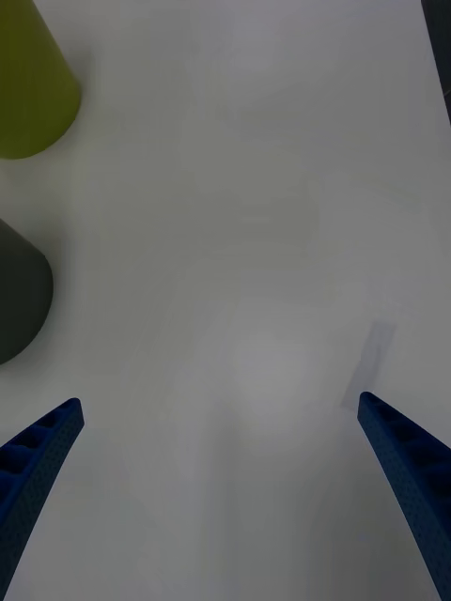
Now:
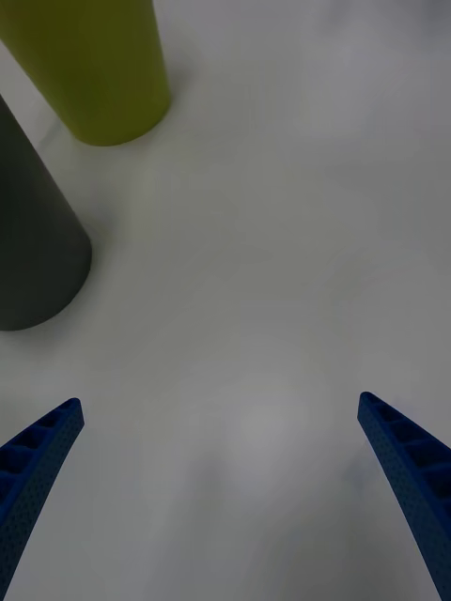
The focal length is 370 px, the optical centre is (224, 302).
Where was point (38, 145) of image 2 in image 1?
out of view
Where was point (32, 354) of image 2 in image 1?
[23, 383]
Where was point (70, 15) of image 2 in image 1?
out of view
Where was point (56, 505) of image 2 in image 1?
[91, 513]
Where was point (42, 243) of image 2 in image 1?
out of view
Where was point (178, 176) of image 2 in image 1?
[112, 168]
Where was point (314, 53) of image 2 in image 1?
out of view
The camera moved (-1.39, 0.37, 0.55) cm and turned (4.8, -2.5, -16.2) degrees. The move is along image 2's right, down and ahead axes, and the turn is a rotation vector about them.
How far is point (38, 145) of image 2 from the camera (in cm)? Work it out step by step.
Same point in image 1: out of view, so can't triangulate
Depth ≈ 51.5 cm
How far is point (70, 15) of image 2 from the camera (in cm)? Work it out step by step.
Same point in image 1: out of view, so can't triangulate
Depth ≈ 34.7 cm
